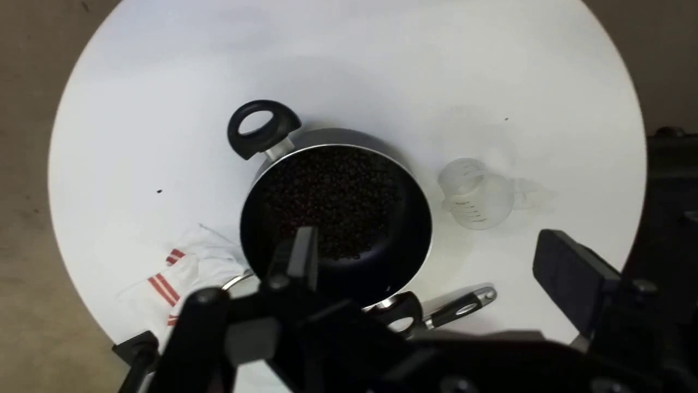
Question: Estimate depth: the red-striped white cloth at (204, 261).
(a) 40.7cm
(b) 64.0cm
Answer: b

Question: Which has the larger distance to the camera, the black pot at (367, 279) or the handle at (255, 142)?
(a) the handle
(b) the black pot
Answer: b

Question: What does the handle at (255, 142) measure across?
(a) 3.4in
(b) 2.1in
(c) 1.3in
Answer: b

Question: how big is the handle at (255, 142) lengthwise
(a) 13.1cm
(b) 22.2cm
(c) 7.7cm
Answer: c

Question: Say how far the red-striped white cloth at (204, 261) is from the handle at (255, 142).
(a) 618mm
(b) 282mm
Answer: b

